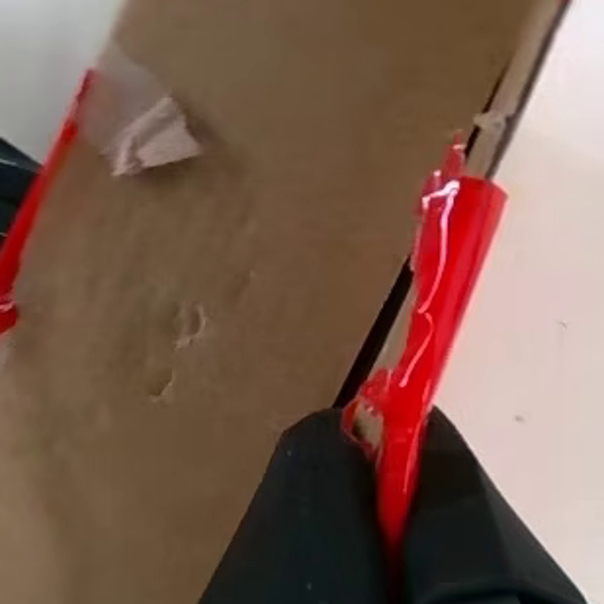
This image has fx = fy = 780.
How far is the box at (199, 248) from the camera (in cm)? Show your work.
Physical size ~ 5.5 cm
Edge pixels: (52, 180), (382, 333)
Apparent size = sqrt((382 - 52)**2 + (333 - 180)**2) = 364 px
Distance = focal length * physical size / apparent size = 780 * 5.5 / 364 = 11.8 cm
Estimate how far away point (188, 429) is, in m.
0.117
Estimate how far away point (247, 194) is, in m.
0.117
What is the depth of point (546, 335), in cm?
20.4
